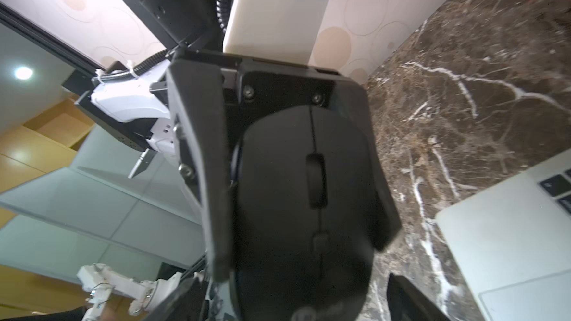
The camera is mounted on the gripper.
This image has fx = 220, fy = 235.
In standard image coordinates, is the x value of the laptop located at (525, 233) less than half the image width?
no
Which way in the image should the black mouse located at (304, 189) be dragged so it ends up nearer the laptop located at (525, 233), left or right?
right
